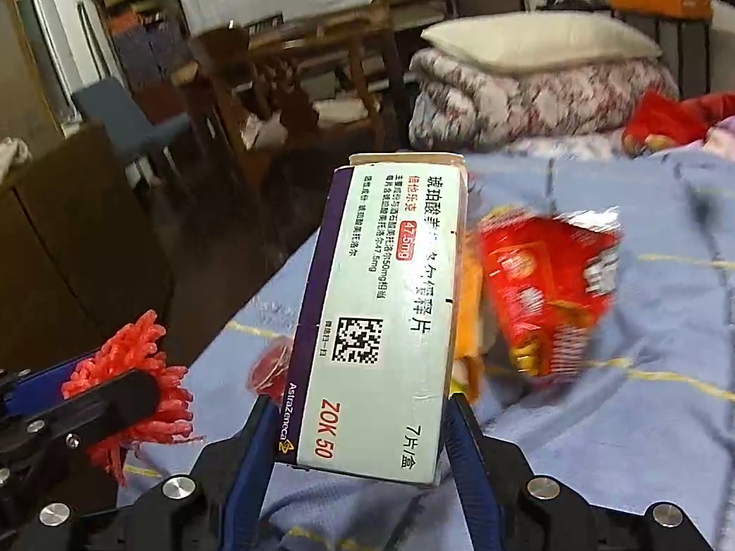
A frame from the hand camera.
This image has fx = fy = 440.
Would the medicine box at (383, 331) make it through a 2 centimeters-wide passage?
no

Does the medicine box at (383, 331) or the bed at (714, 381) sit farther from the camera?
the bed

